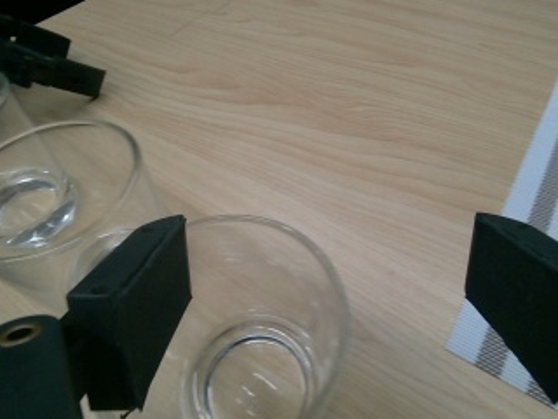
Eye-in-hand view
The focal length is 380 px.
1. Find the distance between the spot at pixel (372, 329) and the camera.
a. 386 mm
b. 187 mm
b
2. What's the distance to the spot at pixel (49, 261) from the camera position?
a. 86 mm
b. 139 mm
b
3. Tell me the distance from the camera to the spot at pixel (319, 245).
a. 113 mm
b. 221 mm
b
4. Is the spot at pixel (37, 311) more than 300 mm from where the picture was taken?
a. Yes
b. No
b
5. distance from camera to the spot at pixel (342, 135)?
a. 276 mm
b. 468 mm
a
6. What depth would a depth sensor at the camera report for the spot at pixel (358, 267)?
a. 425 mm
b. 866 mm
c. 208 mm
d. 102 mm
c
